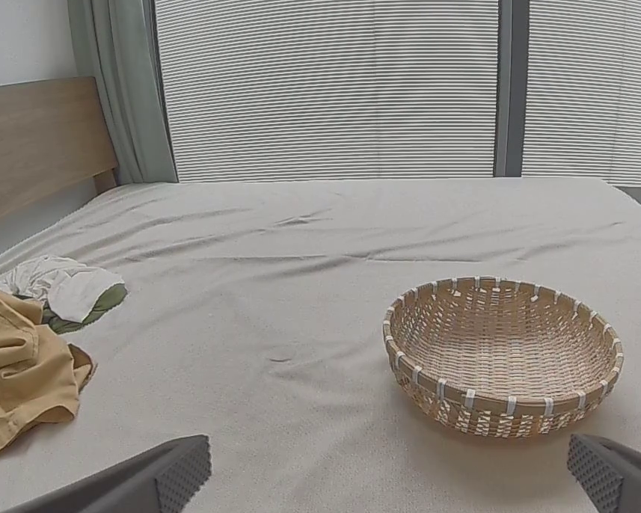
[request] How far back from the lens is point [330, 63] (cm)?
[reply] roughly 136.2 cm
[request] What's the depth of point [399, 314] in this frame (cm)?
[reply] roughly 48.5 cm
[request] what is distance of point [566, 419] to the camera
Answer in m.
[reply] roughly 0.303 m
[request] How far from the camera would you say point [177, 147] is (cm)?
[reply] roughly 161.4 cm
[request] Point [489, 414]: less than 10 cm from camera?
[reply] nope
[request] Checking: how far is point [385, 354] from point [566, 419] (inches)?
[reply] roughly 9.9 in
